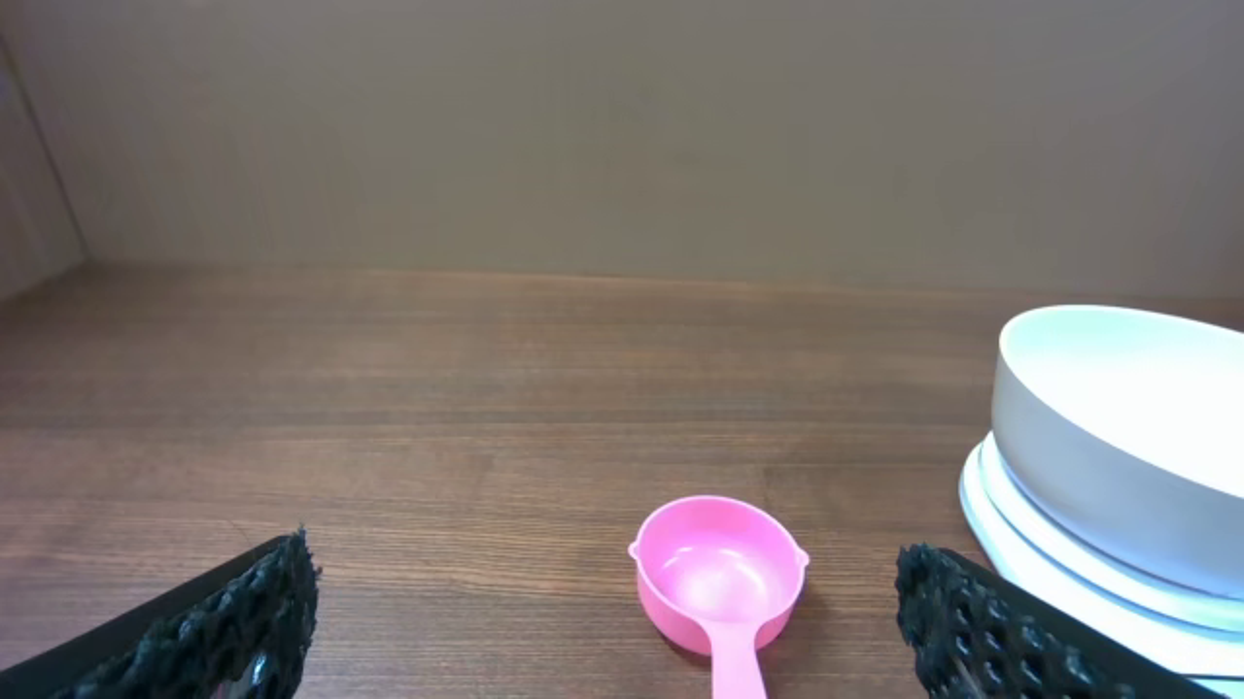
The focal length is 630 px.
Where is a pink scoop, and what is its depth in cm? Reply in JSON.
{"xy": [720, 556], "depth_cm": 30.9}
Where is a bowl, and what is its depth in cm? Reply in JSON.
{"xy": [1120, 377], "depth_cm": 35.1}
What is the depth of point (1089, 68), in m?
0.524
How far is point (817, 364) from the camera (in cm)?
49.1
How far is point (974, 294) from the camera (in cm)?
61.6
